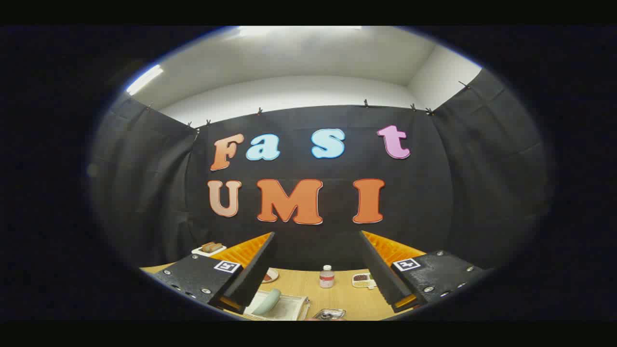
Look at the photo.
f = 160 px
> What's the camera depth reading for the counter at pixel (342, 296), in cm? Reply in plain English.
By my estimate, the counter at pixel (342, 296) is 52 centimetres from the camera.
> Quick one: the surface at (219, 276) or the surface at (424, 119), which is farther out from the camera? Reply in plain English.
Of the surface at (424, 119) and the surface at (219, 276), the more distant from the viewpoint is the surface at (424, 119).
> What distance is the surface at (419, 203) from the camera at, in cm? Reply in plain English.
Measured from the camera, the surface at (419, 203) is 78 centimetres away.
